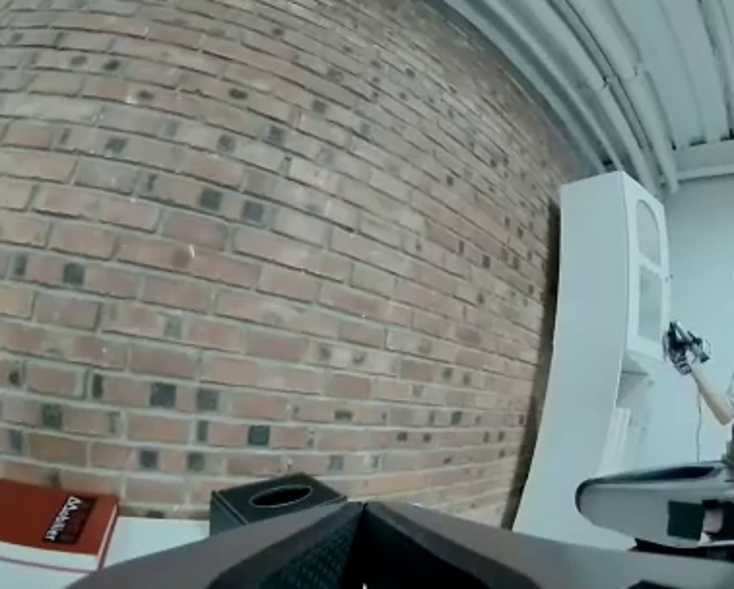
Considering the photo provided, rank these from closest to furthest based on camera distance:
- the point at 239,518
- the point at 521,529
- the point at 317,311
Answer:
the point at 239,518
the point at 317,311
the point at 521,529

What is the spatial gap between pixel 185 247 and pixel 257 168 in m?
0.200

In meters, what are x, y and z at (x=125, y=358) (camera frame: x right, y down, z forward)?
(-0.385, 0.085, 0.376)

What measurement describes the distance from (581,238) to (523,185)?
0.280m

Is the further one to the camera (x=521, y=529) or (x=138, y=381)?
(x=521, y=529)

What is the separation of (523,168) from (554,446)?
998mm

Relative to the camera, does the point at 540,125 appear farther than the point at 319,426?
Yes

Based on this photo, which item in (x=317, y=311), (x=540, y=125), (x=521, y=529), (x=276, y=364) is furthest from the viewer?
(x=540, y=125)

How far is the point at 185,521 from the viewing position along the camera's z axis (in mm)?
355

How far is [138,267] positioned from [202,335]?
0.155 m

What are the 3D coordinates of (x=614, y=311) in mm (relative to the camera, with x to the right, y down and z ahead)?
(783, 19, 787)

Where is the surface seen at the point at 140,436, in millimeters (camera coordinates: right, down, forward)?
(-375, 216, 366)

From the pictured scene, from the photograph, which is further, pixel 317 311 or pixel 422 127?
pixel 422 127

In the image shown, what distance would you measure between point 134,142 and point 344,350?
0.551 metres

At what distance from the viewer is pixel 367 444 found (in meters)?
0.589

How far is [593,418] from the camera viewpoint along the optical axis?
28.73 inches

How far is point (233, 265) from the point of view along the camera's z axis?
489mm

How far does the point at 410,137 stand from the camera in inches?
29.29

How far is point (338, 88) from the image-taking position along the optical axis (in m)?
0.645

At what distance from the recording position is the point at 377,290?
642 millimetres

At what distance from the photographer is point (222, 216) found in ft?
1.598

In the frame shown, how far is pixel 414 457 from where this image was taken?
25.72 inches

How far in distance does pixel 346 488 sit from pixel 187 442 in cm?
35.3
